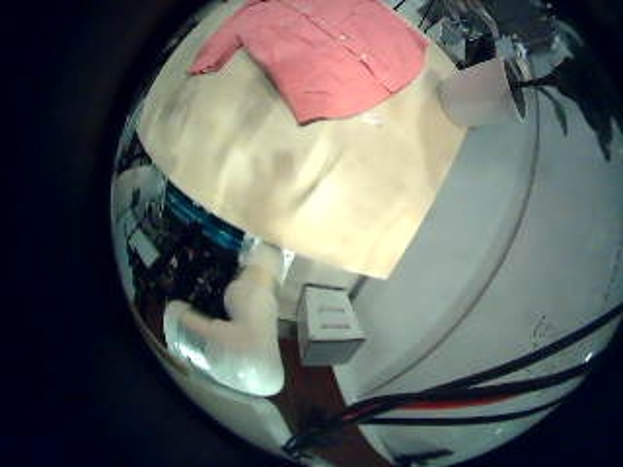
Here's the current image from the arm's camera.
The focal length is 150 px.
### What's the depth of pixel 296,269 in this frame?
The depth is 101.6 cm.

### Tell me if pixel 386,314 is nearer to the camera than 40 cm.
No.

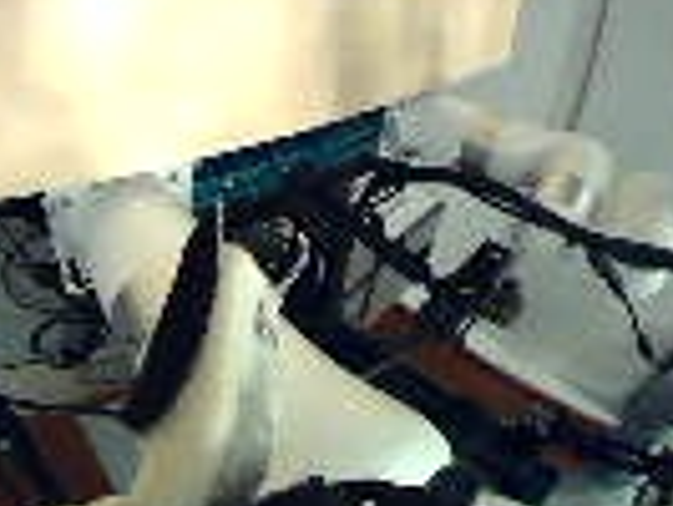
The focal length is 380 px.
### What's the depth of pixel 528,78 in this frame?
The depth is 114.5 cm.

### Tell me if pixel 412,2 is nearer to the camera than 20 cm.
No.

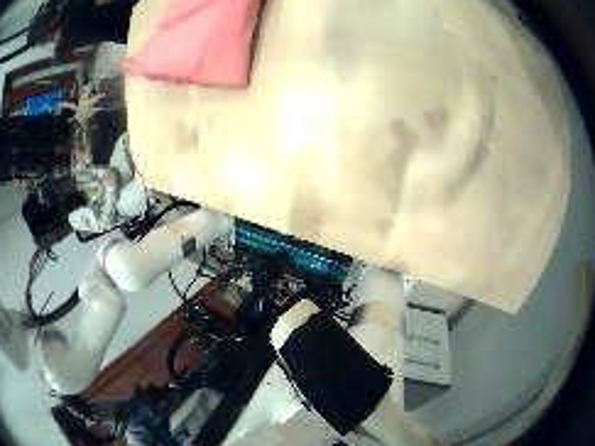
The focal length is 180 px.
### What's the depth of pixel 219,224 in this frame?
The depth is 46.5 cm.

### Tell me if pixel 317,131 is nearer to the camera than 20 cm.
No.

